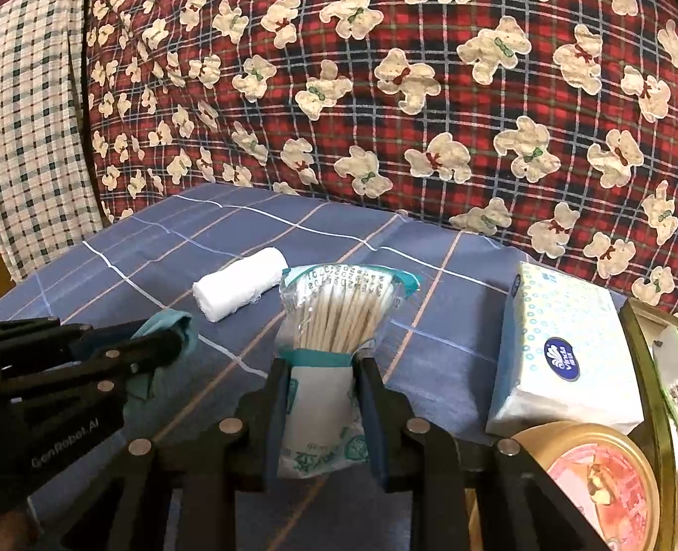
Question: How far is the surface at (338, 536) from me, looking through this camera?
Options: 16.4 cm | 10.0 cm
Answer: 10.0 cm

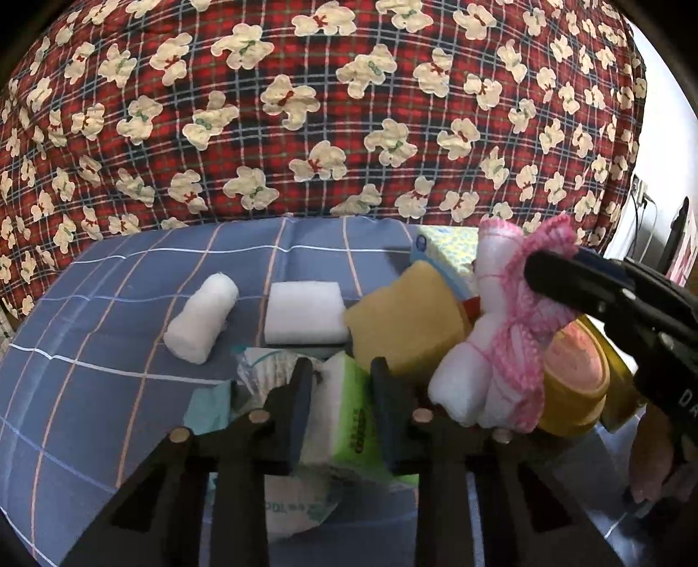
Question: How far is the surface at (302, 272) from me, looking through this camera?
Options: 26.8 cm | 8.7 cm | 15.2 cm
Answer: 26.8 cm

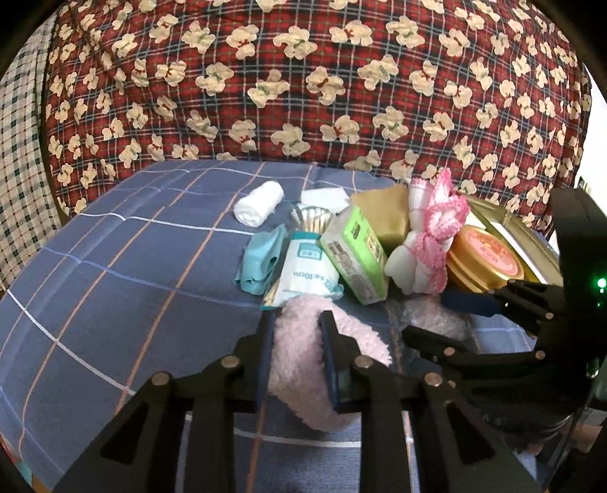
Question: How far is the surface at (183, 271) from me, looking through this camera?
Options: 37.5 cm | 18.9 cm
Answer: 18.9 cm

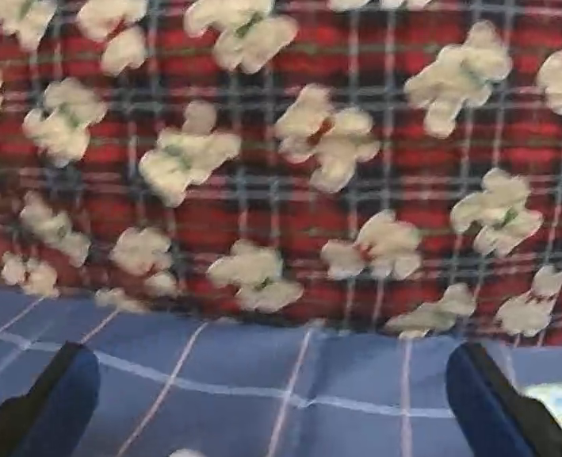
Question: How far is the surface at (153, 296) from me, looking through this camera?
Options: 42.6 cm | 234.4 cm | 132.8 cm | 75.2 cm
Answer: 42.6 cm

